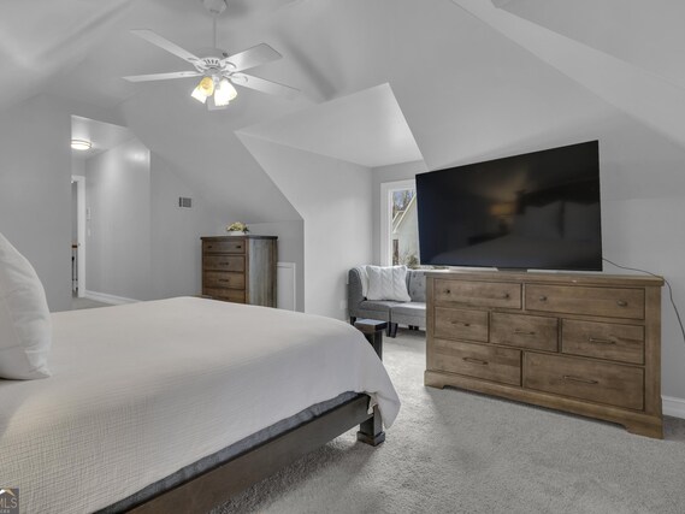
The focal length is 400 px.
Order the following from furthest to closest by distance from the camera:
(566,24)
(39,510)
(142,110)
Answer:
(142,110)
(566,24)
(39,510)

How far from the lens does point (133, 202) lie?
5.93m

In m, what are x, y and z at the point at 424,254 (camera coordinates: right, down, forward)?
(0.68, -0.02, 3.38)

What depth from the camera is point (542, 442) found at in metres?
2.27

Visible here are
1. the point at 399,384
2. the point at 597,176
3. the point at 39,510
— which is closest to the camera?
the point at 39,510

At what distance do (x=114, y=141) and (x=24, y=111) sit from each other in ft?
6.20

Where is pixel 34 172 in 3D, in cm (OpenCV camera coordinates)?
(-325, -89, 410)

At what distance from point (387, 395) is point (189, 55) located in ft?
7.39

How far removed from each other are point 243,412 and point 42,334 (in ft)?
2.36

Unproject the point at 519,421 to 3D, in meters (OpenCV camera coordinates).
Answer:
(1.09, 1.02, 2.53)

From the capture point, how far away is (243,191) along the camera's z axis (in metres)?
5.01

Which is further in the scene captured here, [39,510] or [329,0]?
[329,0]

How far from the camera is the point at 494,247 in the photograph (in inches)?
118

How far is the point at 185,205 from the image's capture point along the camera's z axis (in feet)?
18.8

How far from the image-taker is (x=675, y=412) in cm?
266

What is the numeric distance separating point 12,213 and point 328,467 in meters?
4.11

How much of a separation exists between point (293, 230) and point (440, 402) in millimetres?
2864

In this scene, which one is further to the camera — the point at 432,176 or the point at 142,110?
the point at 142,110

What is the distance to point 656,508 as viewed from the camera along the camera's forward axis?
1.71 metres

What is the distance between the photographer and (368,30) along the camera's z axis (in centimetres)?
273

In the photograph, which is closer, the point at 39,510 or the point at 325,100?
the point at 39,510

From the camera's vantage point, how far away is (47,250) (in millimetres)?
4200

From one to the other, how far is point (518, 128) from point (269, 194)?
283 centimetres
